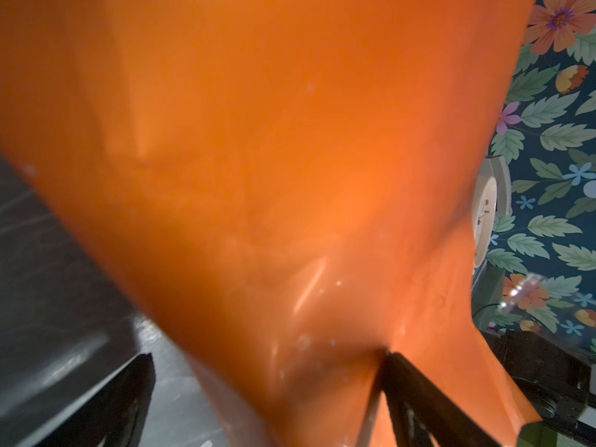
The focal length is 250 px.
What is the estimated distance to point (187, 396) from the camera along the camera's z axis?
0.357 ft

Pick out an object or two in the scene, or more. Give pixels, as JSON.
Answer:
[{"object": "round cream clock", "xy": [486, 216]}, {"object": "paper", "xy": [275, 174]}]

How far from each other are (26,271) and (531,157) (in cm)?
72.6

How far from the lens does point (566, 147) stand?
1.674 feet

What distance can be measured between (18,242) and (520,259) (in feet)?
2.69

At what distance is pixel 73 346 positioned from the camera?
7.5 cm

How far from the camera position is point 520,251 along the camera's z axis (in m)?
0.62

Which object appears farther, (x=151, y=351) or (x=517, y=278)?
(x=517, y=278)

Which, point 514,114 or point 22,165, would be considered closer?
point 22,165

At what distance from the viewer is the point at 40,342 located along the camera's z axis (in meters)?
0.07

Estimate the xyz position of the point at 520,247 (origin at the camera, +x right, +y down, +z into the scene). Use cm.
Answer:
(49.5, 5.1, 62.1)

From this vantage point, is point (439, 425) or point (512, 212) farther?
point (512, 212)

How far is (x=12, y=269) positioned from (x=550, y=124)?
718 millimetres

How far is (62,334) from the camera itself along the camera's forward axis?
0.07 meters

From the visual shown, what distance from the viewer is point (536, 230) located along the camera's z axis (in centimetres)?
58.8

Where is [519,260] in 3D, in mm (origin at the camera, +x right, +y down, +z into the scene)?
(506, 80, 635)

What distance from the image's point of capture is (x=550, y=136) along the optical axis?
1.694ft
